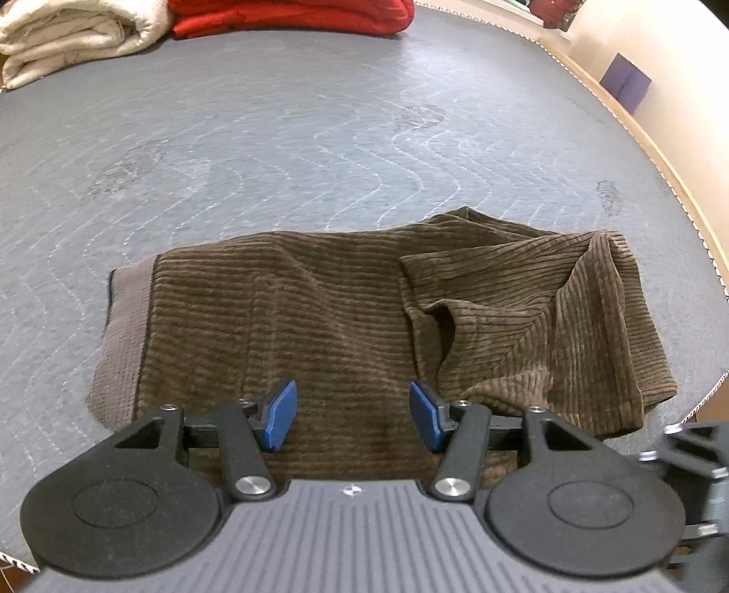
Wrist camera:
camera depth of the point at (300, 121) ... 389 mm
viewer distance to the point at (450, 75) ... 579 mm
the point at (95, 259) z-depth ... 247 mm
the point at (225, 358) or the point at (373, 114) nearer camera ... the point at (225, 358)
